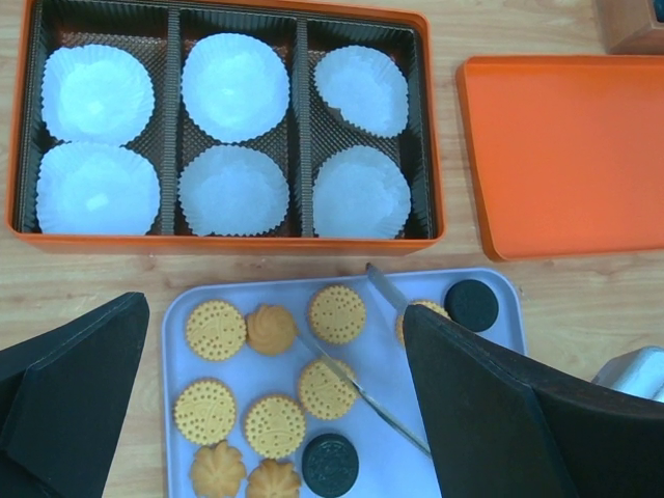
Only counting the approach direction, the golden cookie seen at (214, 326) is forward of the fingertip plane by 0.099 m.
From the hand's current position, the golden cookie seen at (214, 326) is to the left.
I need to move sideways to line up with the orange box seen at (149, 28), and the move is 0.110 m to the left.
